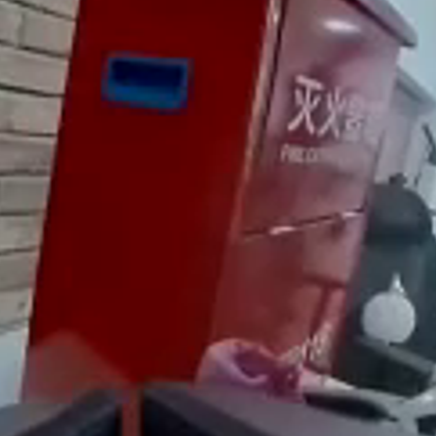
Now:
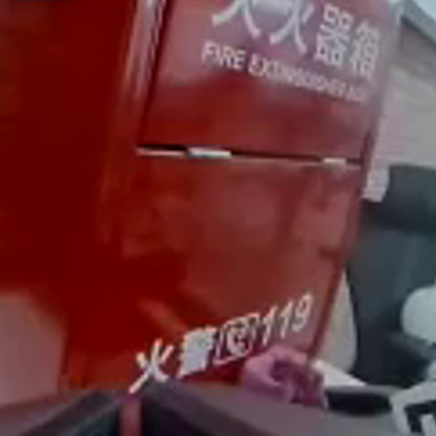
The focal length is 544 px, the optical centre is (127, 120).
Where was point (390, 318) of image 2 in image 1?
[354, 323]
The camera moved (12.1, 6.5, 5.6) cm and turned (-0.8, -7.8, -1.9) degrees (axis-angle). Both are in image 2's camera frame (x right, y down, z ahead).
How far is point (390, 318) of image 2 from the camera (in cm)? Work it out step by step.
Match in image 1: (354, 323)
Lens distortion: too large to triangulate
Depth ≈ 120.3 cm
